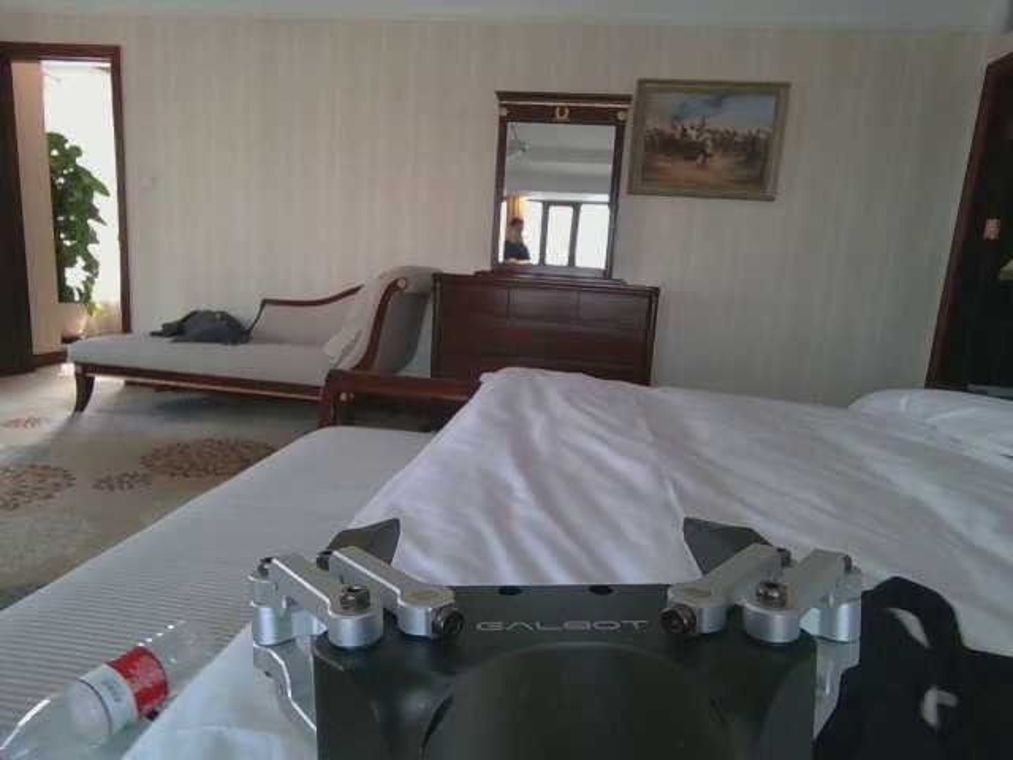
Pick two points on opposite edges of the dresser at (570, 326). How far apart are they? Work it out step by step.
True size ~ 114.4 cm
Endpoints: (434, 323), (653, 329)
Size in pixels = sqrt((653 - 434)**2 + (329 - 323)**2) = 219 px
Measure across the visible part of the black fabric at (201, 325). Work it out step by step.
True size ~ 46.9 cm
Endpoints: (164, 324), (244, 328)
Size in pixels = sqrt((244 - 164)**2 + (328 - 324)**2) = 80 px
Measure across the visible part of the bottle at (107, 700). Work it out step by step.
True size ~ 5.9 cm
Endpoints: (90, 674), (124, 727)
Size in pixels = sqrt((124 - 90)**2 + (727 - 674)**2) = 63 px
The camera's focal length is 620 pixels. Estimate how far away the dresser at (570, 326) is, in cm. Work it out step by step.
Depth = focal length * true size / size in pixels = 620 * 114.4 / 219 = 323.9 cm
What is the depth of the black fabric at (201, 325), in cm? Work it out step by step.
Depth = focal length * true size / size in pixels = 620 * 46.9 / 80 = 363.5 cm
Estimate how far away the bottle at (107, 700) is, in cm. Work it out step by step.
Depth = focal length * true size / size in pixels = 620 * 5.9 / 63 = 58.1 cm
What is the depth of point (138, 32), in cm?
374.2
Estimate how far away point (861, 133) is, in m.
3.332
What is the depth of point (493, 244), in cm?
363.6
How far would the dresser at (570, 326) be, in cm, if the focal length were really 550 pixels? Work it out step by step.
Depth = focal length * true size / size in pixels = 550 * 114.4 / 219 = 287.3 cm
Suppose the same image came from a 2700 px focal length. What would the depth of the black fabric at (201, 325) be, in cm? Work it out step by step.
Depth = focal length * true size / size in pixels = 2700 * 46.9 / 80 = 1582.9 cm
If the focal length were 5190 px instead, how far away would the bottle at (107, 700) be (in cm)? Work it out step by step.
Depth = focal length * true size / size in pixels = 5190 * 5.9 / 63 = 486.0 cm
